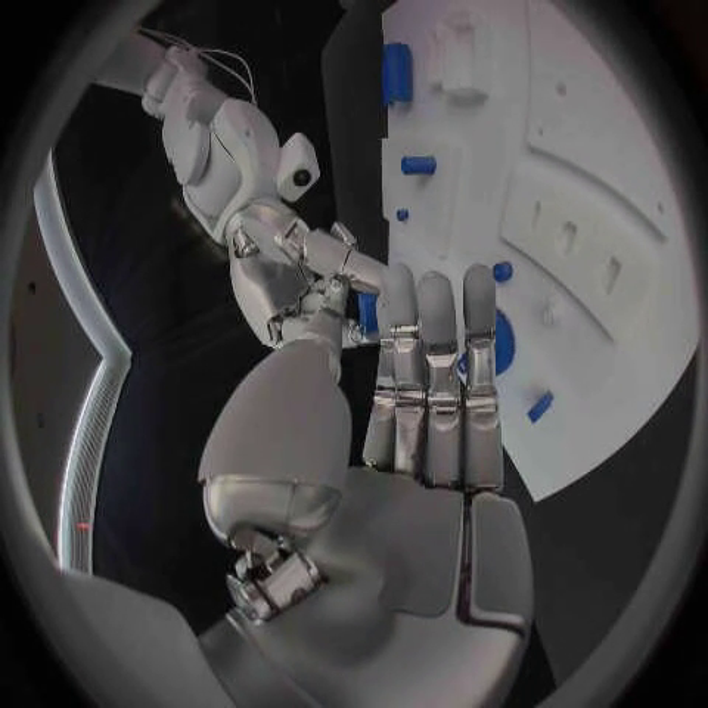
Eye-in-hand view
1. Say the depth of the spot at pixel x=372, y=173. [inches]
12.4 inches
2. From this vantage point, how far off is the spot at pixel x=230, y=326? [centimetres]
103.9 centimetres
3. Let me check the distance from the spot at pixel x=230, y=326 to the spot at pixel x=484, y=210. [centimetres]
124.5 centimetres
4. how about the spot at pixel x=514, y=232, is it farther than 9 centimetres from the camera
yes
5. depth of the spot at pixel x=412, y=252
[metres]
0.277 metres
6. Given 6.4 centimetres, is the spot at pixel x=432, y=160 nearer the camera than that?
no
